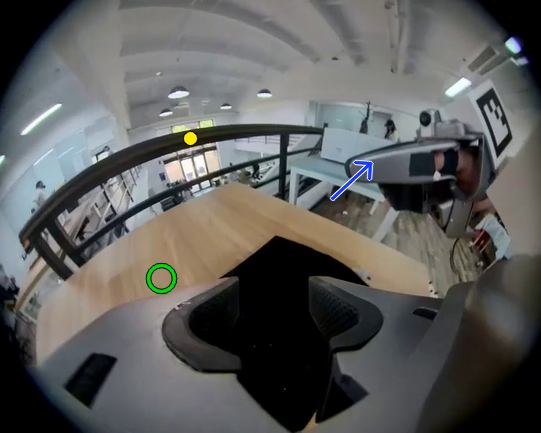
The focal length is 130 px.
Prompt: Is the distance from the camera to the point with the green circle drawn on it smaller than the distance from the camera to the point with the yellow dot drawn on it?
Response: yes

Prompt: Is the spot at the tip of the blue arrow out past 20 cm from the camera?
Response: no

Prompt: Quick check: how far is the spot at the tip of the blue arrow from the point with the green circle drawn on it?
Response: 39.4 cm

